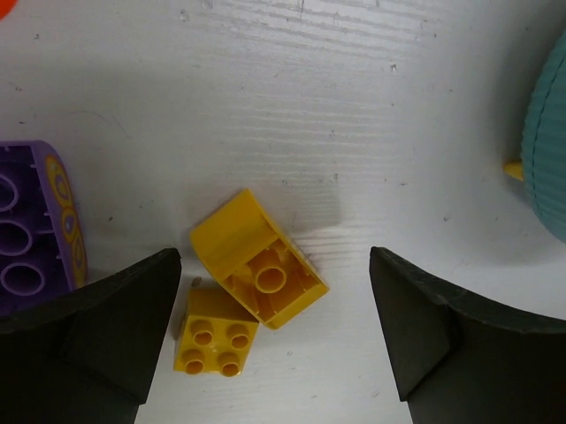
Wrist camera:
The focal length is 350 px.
**Question:** From where this photo was taken, how far away is the point at (357, 353)?
A) 10.7 cm
B) 20.3 cm
C) 5.7 cm
D) 38.4 cm
**Answer:** B

**Question:** Depth check: which is nearer the camera, the point at (3, 145) or the point at (243, 104)?
A) the point at (243, 104)
B) the point at (3, 145)
**Answer:** B

**Question:** What distance separates the point at (234, 89) from the camera?
A) 13.1 cm
B) 8.3 cm
**Answer:** A

**Question:** From this vantage point, how far off is the point at (392, 71)?
A) 103.5 cm
B) 14.3 cm
C) 27.6 cm
D) 53.5 cm
**Answer:** B

**Question:** Camera-to-point at (64, 149) range?
A) 12.5 cm
B) 8.3 cm
C) 3.6 cm
D) 5.5 cm
**Answer:** A

**Question:** How far do you reckon the point at (3, 145) is from the point at (357, 353)?
A) 13.2 cm
B) 9.2 cm
C) 6.3 cm
D) 19.1 cm
**Answer:** D

**Question:** For the log: distance between the point at (551, 126) and the point at (392, 71)?
A) 20.0 cm
B) 6.6 cm
C) 9.5 cm
D) 13.8 cm
**Answer:** B

